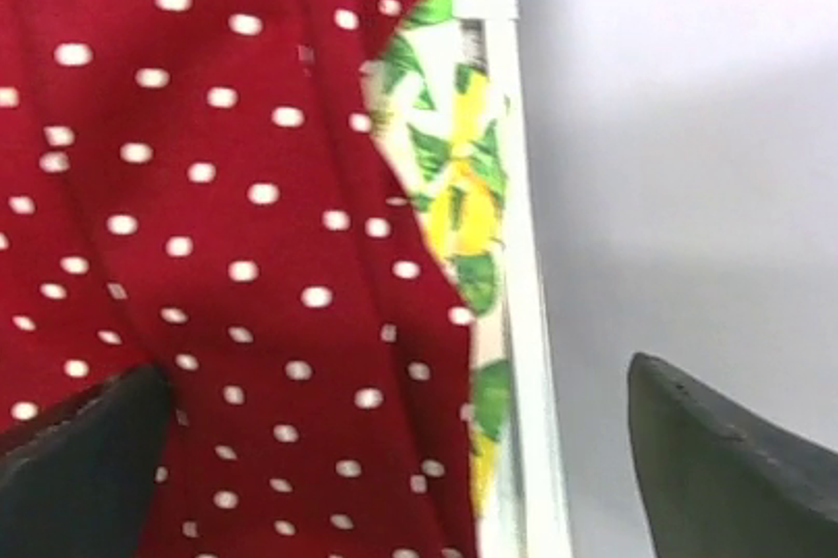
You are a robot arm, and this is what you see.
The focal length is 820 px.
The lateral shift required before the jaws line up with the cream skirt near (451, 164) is 0.5 inches to the right.
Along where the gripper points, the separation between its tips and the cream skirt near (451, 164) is 2.6 inches.
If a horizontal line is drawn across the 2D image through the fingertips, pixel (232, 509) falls below it.
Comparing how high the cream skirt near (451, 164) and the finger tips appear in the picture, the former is higher.
